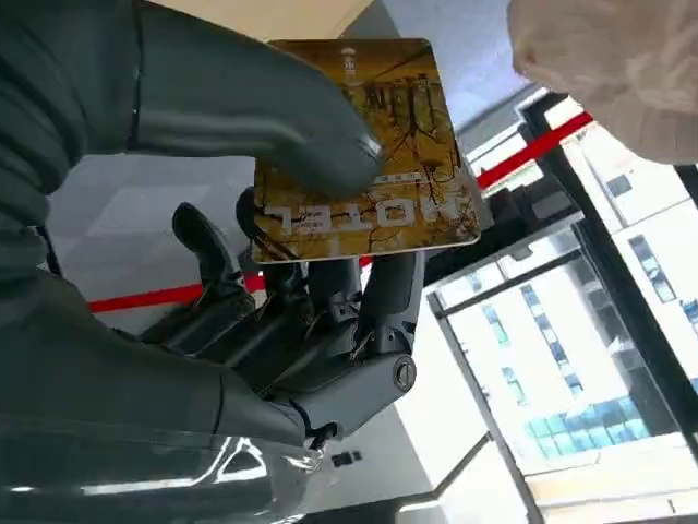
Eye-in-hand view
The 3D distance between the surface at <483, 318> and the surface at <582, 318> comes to 2.3 feet.
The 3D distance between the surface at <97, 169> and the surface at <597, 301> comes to 10.0 feet.
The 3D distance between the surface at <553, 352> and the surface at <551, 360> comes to 0.2 feet.
